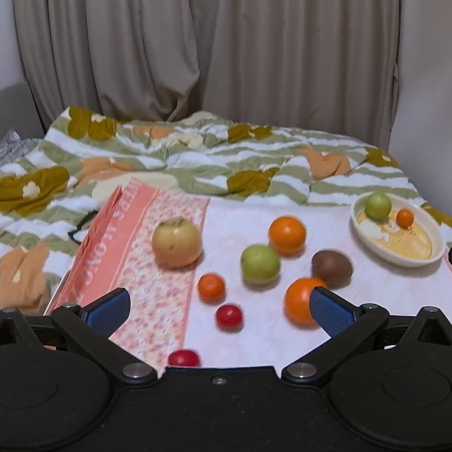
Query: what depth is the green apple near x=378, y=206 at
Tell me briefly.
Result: From the lens, the green apple near x=378, y=206 is about 45.6 centimeters away.
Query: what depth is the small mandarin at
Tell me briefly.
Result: From the lens, the small mandarin is about 44.9 centimeters away.
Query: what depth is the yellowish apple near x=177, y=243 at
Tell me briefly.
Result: From the lens, the yellowish apple near x=177, y=243 is about 36.8 centimeters away.
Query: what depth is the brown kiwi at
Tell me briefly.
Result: From the lens, the brown kiwi is about 35.2 centimeters away.
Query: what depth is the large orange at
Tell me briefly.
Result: From the lens, the large orange is about 31.0 centimeters away.
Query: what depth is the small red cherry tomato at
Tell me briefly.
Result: From the lens, the small red cherry tomato is about 30.9 centimeters away.
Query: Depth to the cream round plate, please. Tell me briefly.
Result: The range from the camera to the cream round plate is 40.2 centimeters.
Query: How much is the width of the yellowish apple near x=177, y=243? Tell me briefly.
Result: The width across the yellowish apple near x=177, y=243 works out to 7.1 centimeters.
